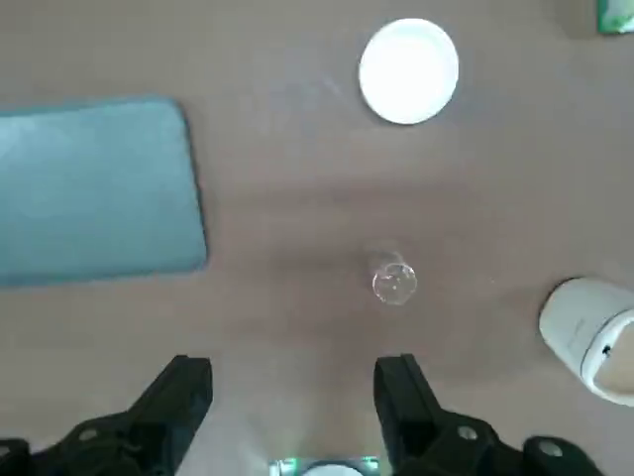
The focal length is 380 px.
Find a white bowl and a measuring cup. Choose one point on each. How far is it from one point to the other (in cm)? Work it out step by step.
White bowl: at (408, 69), depth ≈ 49.6 cm
Measuring cup: at (393, 284), depth ≈ 58.9 cm
Difference across the image ≈ 28.8 cm
Depth difference = 58.9 - 49.6 = 9.3 cm
Straight-line distance = √(difference across the image² + depth difference²) = √(28.8² + 9.3²) = 30.3 cm
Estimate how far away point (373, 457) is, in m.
0.690
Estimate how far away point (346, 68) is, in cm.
50.3
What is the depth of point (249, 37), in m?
0.491
